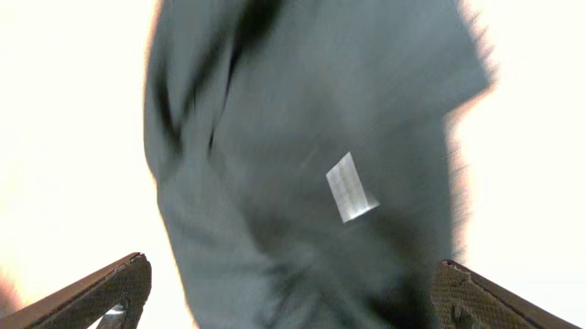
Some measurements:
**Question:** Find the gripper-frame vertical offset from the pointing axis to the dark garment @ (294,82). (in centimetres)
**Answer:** up: 3.2

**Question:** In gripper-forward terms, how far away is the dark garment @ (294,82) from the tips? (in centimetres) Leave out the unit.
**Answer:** 14.6

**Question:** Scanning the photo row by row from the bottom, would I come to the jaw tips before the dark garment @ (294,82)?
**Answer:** yes

